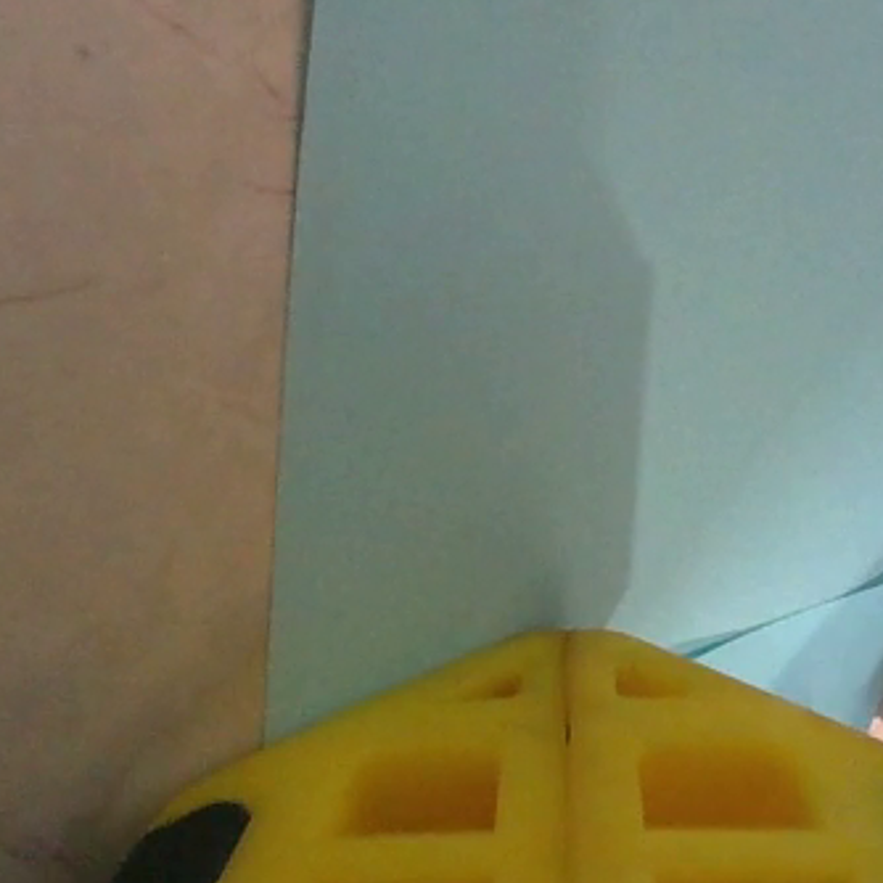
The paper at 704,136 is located 5.0 centimetres from the end effector's fingertips.
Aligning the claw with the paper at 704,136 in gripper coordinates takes 1.1 centimetres right and 4.7 centimetres up.
